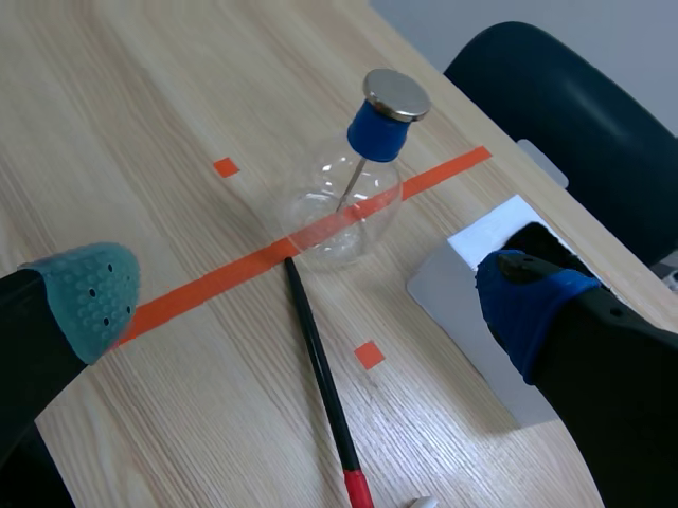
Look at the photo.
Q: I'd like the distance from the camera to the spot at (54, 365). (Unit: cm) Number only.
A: 8.4
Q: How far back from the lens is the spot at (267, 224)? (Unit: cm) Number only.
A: 37.0
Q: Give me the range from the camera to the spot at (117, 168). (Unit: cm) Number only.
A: 35.2
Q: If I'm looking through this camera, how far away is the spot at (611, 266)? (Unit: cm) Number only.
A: 49.8
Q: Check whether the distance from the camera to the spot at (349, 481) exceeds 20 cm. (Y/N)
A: Y
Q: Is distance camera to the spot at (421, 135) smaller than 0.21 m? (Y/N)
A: N
